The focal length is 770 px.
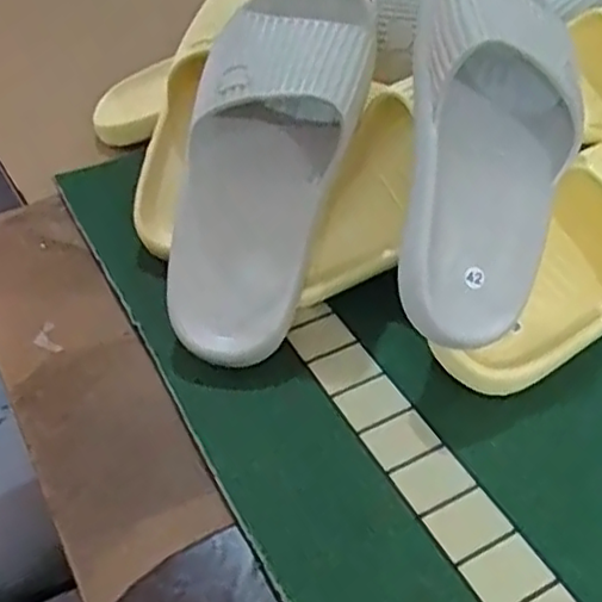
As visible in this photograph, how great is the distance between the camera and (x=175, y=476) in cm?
43.1

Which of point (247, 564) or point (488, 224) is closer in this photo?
point (247, 564)

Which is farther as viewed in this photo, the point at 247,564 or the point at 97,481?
the point at 97,481

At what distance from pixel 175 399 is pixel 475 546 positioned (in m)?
0.190

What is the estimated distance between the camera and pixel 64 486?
43.7cm

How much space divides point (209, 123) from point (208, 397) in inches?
6.76

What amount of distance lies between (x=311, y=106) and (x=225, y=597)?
11.96 inches

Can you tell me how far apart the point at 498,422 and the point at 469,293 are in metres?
0.078

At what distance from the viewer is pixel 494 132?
1.482 ft

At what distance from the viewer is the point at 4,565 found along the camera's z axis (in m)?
0.636

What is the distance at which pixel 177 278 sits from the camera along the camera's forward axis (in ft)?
1.608

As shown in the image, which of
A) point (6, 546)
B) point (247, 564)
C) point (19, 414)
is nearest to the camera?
point (247, 564)

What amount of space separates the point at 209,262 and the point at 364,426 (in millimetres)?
138

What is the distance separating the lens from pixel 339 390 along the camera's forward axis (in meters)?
0.474

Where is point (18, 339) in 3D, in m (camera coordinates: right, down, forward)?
(-0.191, 0.026, 0.518)

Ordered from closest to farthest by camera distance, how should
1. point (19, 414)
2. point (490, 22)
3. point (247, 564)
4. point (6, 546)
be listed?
1. point (247, 564)
2. point (490, 22)
3. point (19, 414)
4. point (6, 546)

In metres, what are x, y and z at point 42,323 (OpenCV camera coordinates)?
(-0.178, 0.016, 0.528)

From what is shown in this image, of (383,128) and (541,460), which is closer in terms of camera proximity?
(541,460)

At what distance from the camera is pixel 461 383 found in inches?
18.48

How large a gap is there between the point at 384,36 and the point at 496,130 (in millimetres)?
180

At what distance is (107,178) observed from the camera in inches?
26.69

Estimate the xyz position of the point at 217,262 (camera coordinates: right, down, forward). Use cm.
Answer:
(-5.2, -2.4, 47.9)

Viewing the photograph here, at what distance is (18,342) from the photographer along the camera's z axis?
0.513 metres
